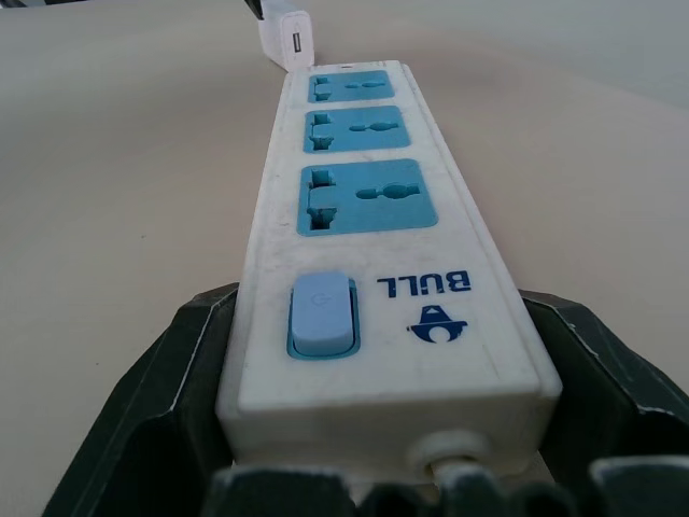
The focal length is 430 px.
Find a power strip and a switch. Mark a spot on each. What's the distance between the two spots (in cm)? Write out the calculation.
Power strip: at (389, 358), depth ≈ 6.9 cm
Switch: at (321, 325), depth ≈ 7.1 cm
Difference in the image plane ≈ 1.2 cm
Depth difference = 7.1 − 6.9 = 0.2 cm
Distance = √(difference in the image plane² + depth difference²) = √(1.2² + 0.2²) = 1.2 cm
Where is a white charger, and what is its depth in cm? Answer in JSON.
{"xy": [285, 31], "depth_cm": 25.1}
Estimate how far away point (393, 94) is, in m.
0.164
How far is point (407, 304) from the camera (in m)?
0.077
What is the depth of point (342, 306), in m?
0.074
